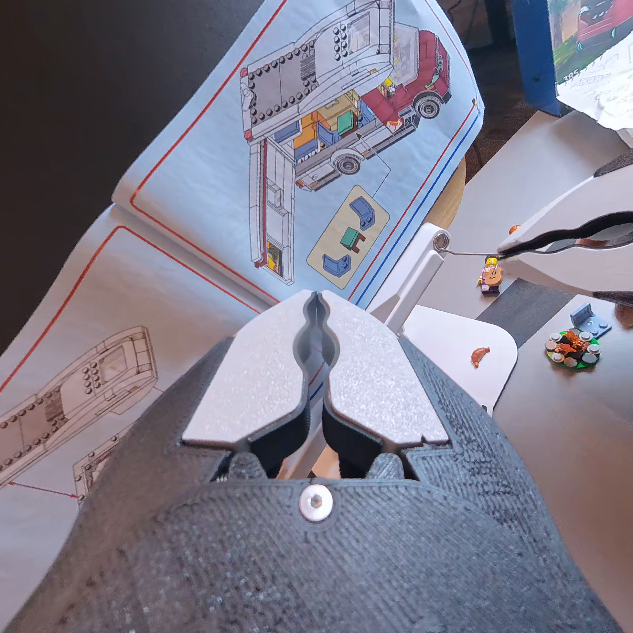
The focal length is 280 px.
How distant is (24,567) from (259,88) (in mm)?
230

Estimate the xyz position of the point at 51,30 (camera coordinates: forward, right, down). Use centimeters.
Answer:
(9.6, -9.3, -10.0)

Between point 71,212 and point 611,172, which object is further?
point 611,172

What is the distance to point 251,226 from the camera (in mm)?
127

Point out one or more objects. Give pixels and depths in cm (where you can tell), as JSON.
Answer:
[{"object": "wire", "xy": [466, 253]}, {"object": "guitar", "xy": [491, 276], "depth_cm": 27.6}, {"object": "open instruction booklet", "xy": [309, 161], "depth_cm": 13.6}, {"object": "blue toy box", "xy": [577, 36], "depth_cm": 27.3}]

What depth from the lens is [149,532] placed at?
47mm

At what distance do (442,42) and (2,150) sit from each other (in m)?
0.210

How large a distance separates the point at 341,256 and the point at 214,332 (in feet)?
0.249

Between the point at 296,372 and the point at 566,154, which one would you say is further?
the point at 566,154

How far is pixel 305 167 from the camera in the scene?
0.136 metres

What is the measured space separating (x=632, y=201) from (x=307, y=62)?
6.43 inches

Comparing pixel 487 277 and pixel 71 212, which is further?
pixel 487 277

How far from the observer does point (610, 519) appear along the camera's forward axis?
175 millimetres

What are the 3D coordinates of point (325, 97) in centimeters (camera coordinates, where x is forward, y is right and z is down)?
(13.5, 0.4, -10.8)

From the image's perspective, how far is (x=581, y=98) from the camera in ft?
0.894

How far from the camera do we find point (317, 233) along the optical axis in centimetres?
14.3

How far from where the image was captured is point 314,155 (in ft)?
0.450

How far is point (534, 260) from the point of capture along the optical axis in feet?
0.520
